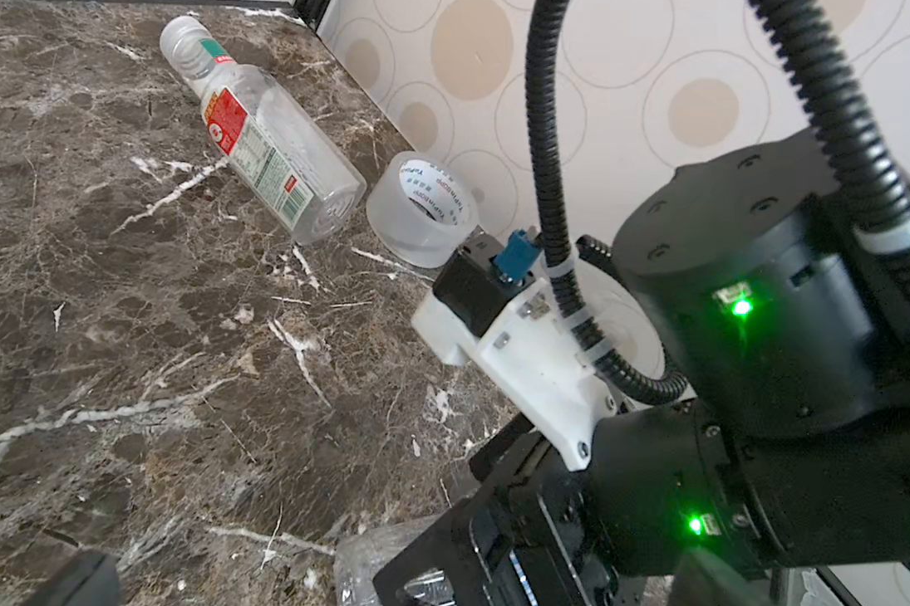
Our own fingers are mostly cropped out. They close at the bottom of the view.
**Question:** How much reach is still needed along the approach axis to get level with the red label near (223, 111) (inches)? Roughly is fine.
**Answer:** About 15 in along the axis.

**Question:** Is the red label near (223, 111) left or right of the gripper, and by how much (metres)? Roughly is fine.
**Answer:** Close to 0.12 m left.

